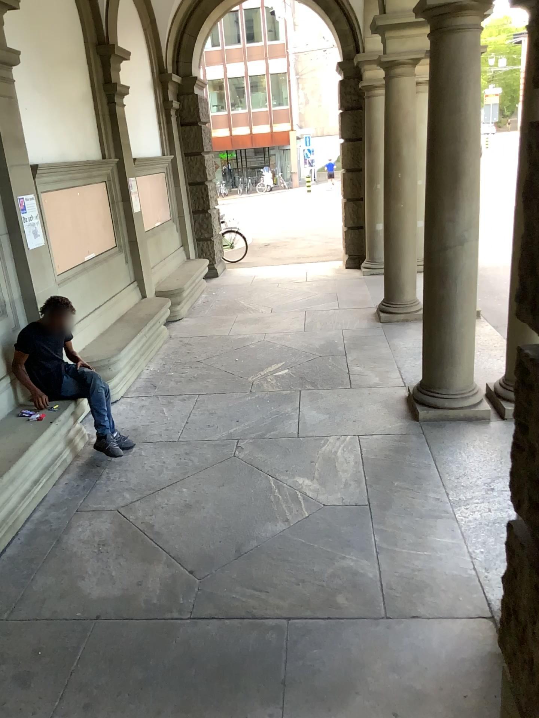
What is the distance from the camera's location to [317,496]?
3.97m

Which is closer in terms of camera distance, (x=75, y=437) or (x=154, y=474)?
(x=154, y=474)

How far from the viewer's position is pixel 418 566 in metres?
3.23

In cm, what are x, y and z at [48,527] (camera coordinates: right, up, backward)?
(-142, -113, -382)

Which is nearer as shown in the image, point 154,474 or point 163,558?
point 163,558

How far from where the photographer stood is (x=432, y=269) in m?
4.81

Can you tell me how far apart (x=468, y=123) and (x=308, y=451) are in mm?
2656

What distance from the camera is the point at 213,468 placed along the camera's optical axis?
4410mm

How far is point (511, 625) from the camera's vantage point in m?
1.62

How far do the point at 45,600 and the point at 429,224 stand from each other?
377 centimetres

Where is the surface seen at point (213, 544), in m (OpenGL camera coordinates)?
(-0.33, -1.15, -3.56)

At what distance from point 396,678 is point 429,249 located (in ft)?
10.7

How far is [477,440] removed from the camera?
4.56 m

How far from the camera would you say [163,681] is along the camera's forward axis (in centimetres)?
265

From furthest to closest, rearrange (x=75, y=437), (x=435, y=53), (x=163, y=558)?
(x=75, y=437)
(x=435, y=53)
(x=163, y=558)

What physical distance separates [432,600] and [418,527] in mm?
607

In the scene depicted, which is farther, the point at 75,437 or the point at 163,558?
the point at 75,437

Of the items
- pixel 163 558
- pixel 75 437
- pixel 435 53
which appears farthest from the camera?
pixel 75 437

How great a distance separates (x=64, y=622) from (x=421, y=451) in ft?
8.74

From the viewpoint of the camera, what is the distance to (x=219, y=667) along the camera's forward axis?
2.69 metres

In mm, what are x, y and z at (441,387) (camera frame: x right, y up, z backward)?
(1438, -300, -4965)

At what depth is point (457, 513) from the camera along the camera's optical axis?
3646mm

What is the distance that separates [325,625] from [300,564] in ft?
1.59
